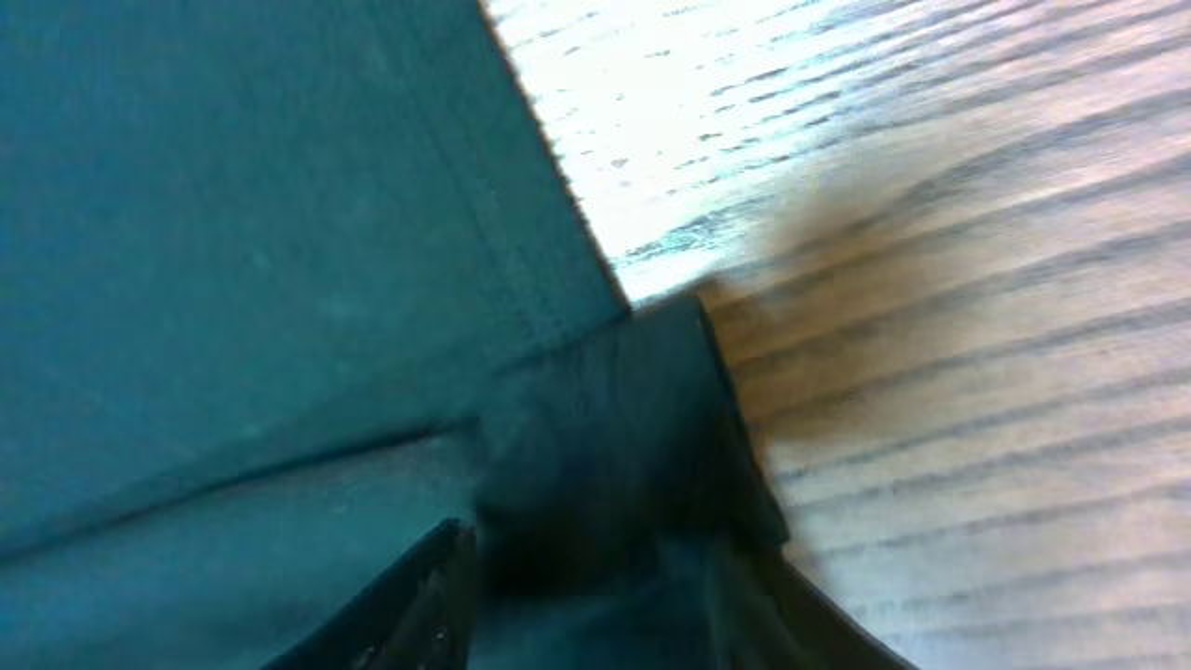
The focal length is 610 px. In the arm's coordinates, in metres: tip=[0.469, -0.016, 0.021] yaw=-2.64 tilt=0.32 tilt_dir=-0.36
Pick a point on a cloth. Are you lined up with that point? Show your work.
Cloth: at (328, 356)
Going straight down, the gripper lands at: (618, 483)
Error right in the picture ≈ -0.065 m
Error up in the picture ≈ 0.022 m
Picture right, in the arm's axes = (cos(yaw), sin(yaw)) = (cos(-2.64), sin(-2.64)) = (-0.877, -0.481)
Picture up, in the arm's axes = (-sin(yaw), cos(yaw)) = (0.481, -0.877)
Move = error right × picture right + error up × picture up = -0.065 × (-0.877, -0.481) + 0.022 × (0.481, -0.877) = (0.068, 0.012) m
New position = tip + move = (0.469, -0.016) + (0.068, 0.012) = (0.537, -0.004) m
Length of the move = √(0.068² + 0.012²) = 0.069 m
Lined up (within 0.02 m)? 0.069 ≥ 0.02, so no
